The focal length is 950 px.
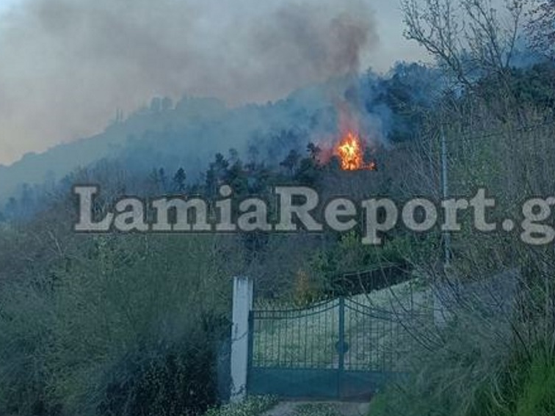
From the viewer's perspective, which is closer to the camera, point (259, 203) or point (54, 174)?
point (259, 203)

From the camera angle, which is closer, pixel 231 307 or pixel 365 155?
pixel 231 307

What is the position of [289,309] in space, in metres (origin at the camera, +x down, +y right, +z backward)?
(1.76, 0.21, -16.34)

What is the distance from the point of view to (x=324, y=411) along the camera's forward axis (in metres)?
14.2

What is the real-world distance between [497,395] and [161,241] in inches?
505

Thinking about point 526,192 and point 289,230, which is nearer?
point 526,192

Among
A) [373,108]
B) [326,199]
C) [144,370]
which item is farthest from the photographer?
[373,108]

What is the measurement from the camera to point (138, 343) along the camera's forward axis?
1789cm

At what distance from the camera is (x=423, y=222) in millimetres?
11062

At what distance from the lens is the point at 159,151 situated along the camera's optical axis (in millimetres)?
46866

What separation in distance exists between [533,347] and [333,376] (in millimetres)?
7397

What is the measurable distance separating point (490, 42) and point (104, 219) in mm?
10471

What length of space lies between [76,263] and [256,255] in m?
8.61

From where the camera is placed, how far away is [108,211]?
22438mm

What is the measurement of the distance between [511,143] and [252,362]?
8.34m

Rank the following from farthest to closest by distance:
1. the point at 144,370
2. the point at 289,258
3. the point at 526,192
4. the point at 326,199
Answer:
the point at 289,258 > the point at 326,199 > the point at 144,370 > the point at 526,192

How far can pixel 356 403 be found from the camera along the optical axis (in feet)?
49.2

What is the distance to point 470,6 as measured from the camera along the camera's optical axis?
48.2 feet

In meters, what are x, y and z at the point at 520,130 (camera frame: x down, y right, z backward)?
(-0.81, 2.53, -9.81)

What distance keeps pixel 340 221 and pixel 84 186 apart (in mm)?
7608

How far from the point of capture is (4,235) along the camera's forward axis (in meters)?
42.6

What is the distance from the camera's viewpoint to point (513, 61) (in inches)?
676

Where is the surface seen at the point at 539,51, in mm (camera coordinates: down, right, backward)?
(-2661, 4450, -16032)
